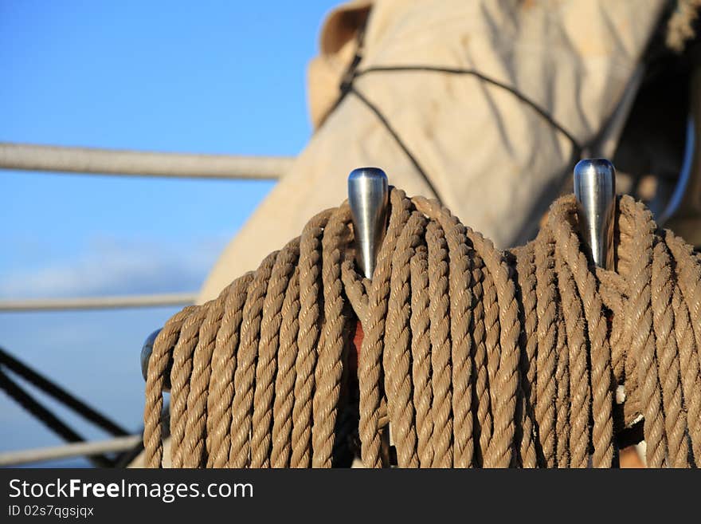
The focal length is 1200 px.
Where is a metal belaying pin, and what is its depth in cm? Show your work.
Location: (368, 214)
Endpoints: (368, 167), (368, 277)
Size in the image = 277 - 167 = 110 px
Real size ~ 11.5 cm
Depth = focal length * real size / size in the image = 1200 * 11.5 / 110 = 125.5 cm
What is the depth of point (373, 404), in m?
1.19
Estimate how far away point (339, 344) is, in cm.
119.9
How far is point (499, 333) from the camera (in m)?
1.19
